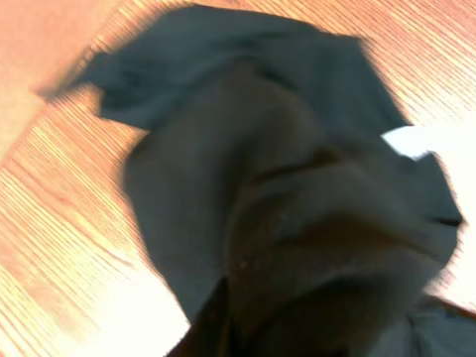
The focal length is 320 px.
Input: What's the along-axis gap between the gripper tips and the fabric @ (x=244, y=108)?
Output: 23.4 cm
Input: Which direction and how far sideways to align the fingertips with the fabric @ (x=244, y=108)?
Output: left 0.6 cm
